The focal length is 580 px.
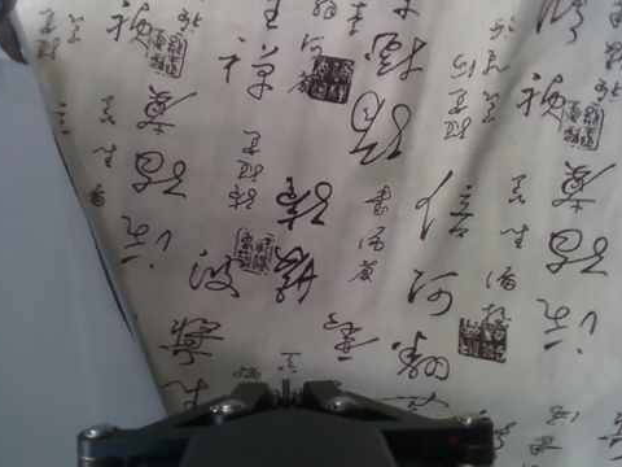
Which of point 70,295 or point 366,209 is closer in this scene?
point 70,295

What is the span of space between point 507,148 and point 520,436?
0.195m

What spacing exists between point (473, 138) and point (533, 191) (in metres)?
0.055

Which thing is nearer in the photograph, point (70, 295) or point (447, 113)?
point (70, 295)

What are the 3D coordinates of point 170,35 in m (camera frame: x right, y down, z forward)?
(-0.100, -0.141, 0.415)

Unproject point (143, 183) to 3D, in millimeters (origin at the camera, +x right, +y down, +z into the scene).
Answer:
(-122, -36, 423)

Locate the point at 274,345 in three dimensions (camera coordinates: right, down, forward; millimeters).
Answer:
(-26, 79, 412)

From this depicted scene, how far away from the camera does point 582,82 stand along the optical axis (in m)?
0.401

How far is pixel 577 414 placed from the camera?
39.9cm

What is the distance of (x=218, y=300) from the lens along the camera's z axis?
420mm

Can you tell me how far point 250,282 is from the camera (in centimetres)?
42.0

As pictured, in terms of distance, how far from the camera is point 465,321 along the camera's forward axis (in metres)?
0.408

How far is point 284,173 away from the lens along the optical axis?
415 mm

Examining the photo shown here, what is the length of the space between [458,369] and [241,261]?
0.168 m

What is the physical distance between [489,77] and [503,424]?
9.22 inches

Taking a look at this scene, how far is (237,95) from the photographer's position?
41.5 centimetres

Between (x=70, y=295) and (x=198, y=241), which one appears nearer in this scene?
(x=70, y=295)

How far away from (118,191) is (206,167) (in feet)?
0.223

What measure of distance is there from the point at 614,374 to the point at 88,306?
0.342 m

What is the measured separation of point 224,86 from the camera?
1.363ft

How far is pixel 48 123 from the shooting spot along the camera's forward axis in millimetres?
375
